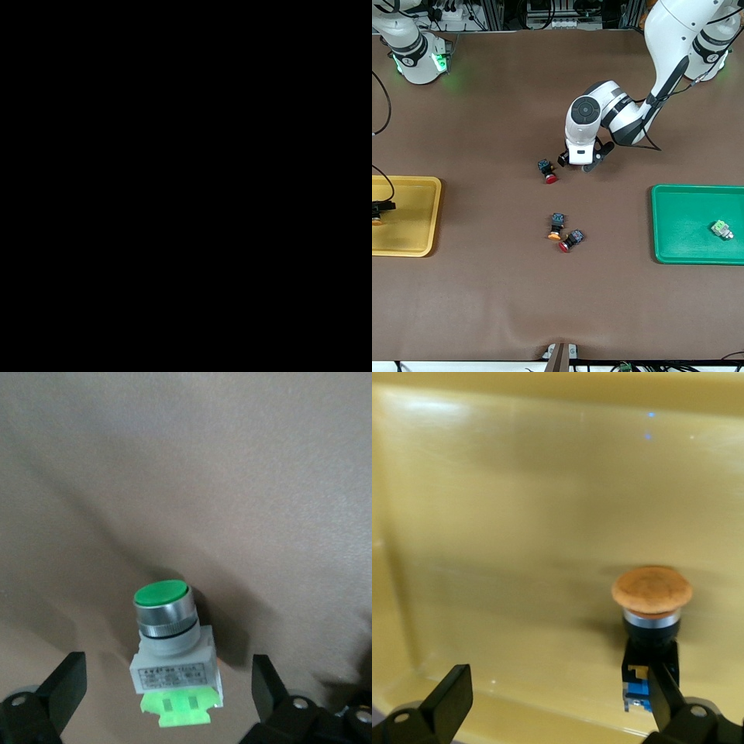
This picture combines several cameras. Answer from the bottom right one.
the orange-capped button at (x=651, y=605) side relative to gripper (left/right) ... Right.
